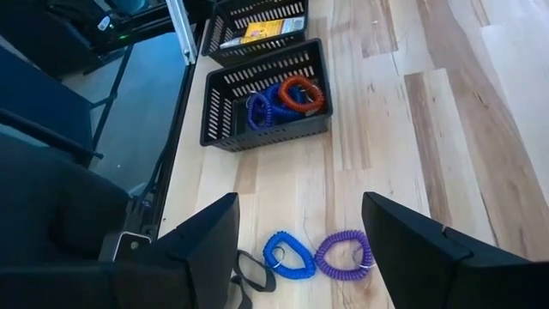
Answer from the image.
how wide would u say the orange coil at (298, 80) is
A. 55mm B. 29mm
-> A
